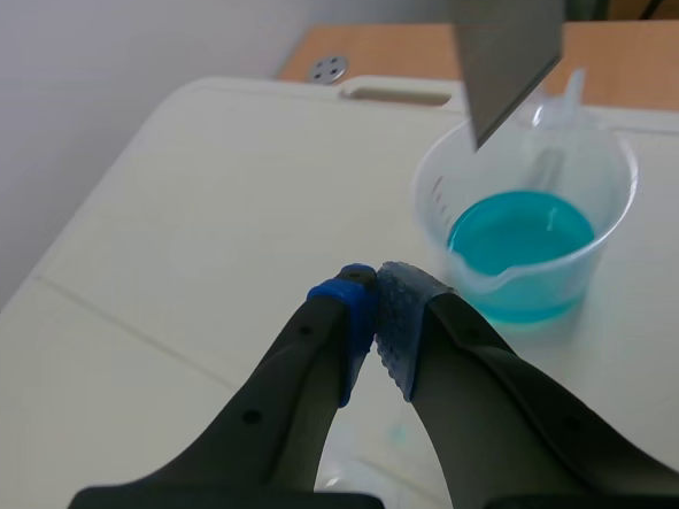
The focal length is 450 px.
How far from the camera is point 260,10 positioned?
78.1 centimetres

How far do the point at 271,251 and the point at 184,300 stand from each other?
8.1 centimetres

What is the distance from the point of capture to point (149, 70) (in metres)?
0.64

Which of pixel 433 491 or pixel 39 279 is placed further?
pixel 39 279

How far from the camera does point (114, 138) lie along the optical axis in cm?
61.6

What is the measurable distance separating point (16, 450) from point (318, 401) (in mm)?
371

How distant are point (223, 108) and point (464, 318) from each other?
43.0 cm

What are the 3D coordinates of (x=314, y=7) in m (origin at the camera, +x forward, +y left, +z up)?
(0.891, 0.050, 0.483)

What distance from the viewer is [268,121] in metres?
0.43

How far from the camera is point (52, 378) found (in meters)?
0.36

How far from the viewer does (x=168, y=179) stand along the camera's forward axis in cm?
43.8

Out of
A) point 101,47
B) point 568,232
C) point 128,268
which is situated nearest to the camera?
point 568,232

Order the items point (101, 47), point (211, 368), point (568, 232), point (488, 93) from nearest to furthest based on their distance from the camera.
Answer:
point (488, 93), point (568, 232), point (211, 368), point (101, 47)

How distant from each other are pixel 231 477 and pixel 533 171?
0.815 feet

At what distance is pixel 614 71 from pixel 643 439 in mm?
543

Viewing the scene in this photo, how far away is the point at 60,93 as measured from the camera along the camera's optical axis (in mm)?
548

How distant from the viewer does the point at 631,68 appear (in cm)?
58.1

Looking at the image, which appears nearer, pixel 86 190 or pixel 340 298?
pixel 340 298

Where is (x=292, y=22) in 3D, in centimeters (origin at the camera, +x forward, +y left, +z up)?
(85.6, 8.9, 43.6)

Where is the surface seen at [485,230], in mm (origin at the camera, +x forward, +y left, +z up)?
(271, -87, 14)

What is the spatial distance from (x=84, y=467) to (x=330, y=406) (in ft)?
0.98

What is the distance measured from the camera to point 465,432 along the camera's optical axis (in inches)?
3.35

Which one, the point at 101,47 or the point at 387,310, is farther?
the point at 101,47
